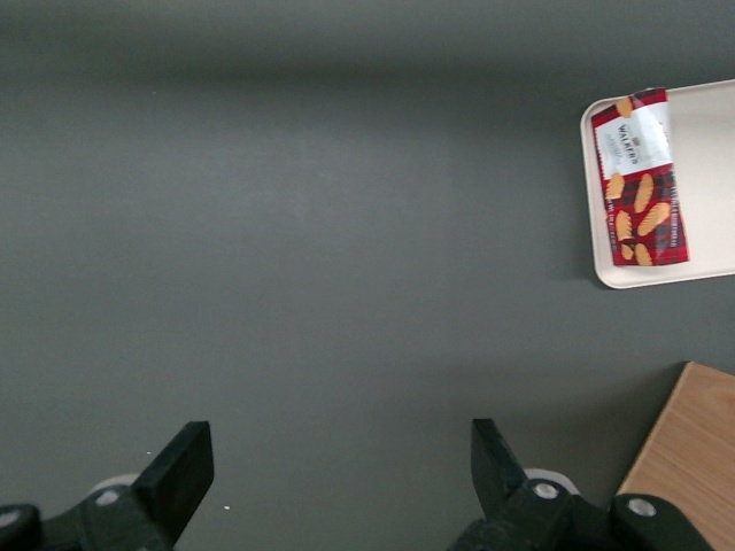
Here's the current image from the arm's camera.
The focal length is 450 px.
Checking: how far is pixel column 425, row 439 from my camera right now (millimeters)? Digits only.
669
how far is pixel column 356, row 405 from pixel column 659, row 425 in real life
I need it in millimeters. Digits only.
440
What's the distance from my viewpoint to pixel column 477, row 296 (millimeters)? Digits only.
649
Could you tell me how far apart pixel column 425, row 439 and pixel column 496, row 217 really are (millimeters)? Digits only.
345
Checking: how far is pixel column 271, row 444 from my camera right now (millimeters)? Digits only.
681
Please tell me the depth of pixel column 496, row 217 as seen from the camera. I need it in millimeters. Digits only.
638
